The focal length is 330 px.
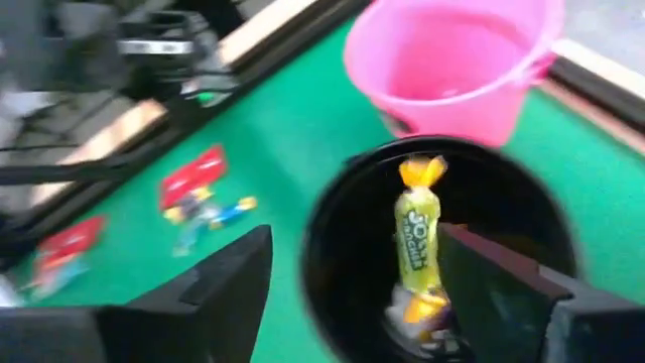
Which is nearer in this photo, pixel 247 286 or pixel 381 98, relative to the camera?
pixel 247 286

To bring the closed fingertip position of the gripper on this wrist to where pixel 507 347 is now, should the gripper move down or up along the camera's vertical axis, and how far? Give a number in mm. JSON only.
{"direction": "down", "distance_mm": 18}

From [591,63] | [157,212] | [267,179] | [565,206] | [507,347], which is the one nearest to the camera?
[507,347]

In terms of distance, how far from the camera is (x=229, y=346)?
71mm

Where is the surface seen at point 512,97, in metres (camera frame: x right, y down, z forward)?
(0.129, -0.059, 0.227)

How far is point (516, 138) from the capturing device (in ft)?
0.997

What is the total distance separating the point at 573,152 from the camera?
10.96 inches

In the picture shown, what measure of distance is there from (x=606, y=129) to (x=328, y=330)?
284mm

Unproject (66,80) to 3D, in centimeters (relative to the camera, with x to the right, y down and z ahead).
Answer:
(-17.9, -6.9, 22.0)

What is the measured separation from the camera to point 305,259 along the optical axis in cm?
20.1

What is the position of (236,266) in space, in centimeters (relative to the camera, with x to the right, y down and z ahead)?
(-2.1, 1.9, 7.4)

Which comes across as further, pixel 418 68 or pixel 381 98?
pixel 418 68

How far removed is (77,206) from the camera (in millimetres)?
519

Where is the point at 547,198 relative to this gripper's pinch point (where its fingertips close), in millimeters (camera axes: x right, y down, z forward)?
(99, -10, 53)

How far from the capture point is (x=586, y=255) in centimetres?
24.2

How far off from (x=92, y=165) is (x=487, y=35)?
1.774 feet

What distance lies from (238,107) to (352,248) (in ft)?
1.125

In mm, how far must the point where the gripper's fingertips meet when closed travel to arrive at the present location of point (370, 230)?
134

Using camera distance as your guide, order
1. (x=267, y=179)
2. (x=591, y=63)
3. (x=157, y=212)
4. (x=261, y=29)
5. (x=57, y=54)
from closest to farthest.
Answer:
(x=57, y=54) < (x=591, y=63) < (x=267, y=179) < (x=157, y=212) < (x=261, y=29)

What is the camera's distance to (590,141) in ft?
0.910

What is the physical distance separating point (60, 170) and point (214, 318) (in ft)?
1.756

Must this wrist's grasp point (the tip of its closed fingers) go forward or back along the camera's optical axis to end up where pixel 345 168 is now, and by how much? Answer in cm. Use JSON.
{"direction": "forward", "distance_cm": 10.8}

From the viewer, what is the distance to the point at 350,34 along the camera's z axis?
1.535ft

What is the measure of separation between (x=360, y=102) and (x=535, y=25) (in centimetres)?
20.1

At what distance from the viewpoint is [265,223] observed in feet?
1.215

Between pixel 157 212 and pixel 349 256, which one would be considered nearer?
pixel 349 256

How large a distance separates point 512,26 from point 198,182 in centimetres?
39.7
